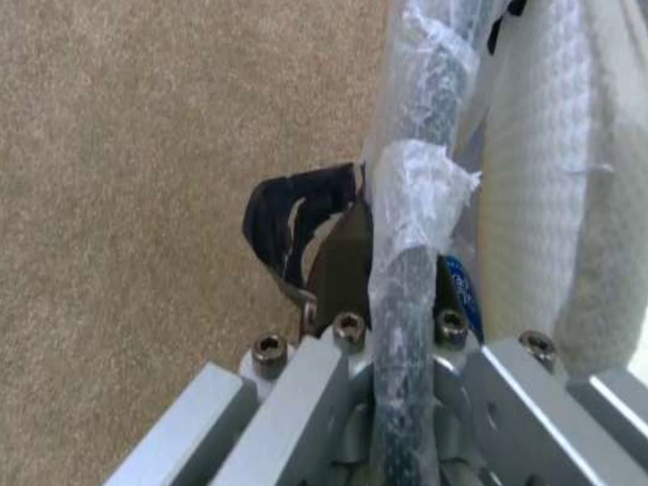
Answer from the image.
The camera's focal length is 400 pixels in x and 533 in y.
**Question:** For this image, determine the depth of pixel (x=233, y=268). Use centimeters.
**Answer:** Somewhere near 37.4 cm.

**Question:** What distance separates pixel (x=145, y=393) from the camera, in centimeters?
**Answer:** About 32.3 cm.

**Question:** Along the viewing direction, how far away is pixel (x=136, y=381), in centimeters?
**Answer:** I'd estimate 32.3 cm.

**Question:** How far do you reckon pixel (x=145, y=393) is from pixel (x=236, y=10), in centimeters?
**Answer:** Roughly 32.0 cm in a straight line.

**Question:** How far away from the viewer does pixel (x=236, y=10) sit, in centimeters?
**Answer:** Its depth is about 45.2 cm.

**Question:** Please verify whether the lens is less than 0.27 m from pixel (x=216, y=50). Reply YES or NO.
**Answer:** NO

